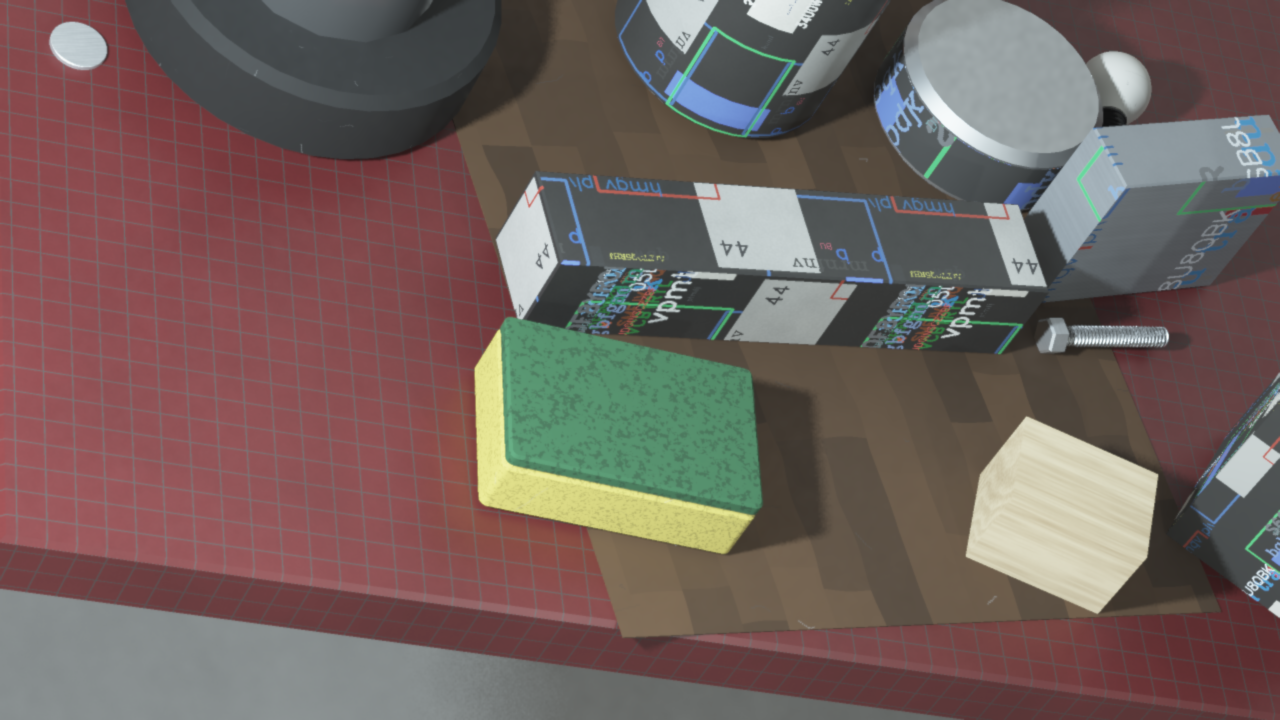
Please estimate how far the box at <1154, 205> lies from the spot at <1084, 525>. (Unit: cm) -> 14cm.
How far is the block at <1062, 515> from me, looking through this camera in cm? -> 142cm.
Estimate the distance from the camera to the can at <985, 100>. (Unit: cm) -> 154cm.
How far does the bolt at <1097, 336> lie from the point of view of this shot in cm? -> 153cm.
